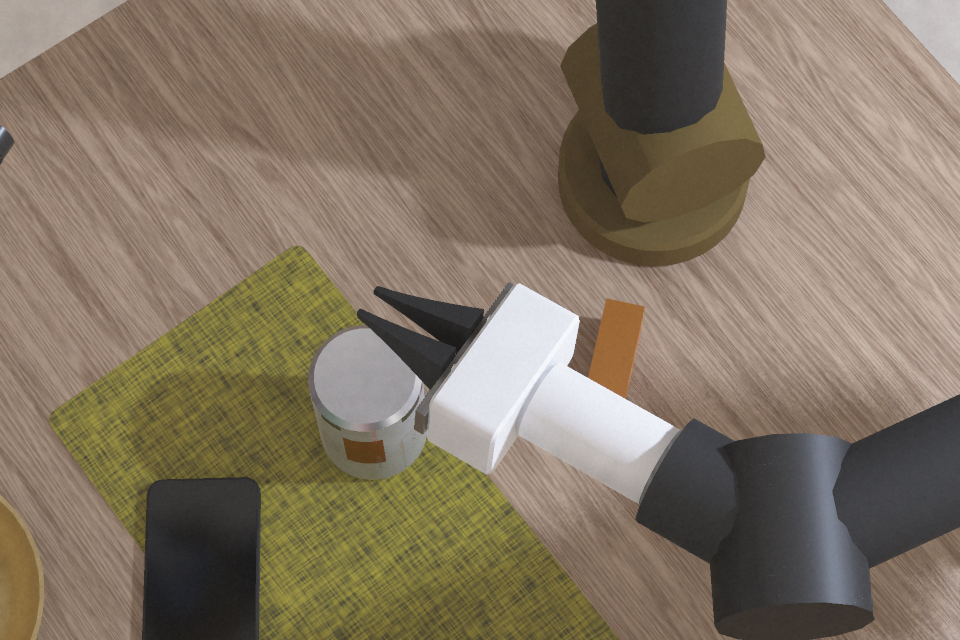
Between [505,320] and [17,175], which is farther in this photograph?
[17,175]

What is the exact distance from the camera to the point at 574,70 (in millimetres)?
1486

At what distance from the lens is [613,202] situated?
61.16 inches

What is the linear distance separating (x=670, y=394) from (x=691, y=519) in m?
0.455

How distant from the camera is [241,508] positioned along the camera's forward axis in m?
1.501

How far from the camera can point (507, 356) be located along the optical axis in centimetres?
111.8

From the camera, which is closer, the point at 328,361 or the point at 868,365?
the point at 328,361

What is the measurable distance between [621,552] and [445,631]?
0.131 meters

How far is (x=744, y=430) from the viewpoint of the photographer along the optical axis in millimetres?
1526

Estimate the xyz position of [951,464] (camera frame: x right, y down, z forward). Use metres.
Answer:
(0.229, 0.070, 1.071)

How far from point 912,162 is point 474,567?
43.9cm

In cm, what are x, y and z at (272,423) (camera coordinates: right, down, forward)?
(-14.4, 7.2, 153.2)

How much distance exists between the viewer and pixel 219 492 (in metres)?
1.505

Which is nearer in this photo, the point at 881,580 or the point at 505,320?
the point at 505,320

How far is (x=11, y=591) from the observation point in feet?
4.840

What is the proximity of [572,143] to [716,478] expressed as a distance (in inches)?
20.92

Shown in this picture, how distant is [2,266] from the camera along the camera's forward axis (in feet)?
5.181
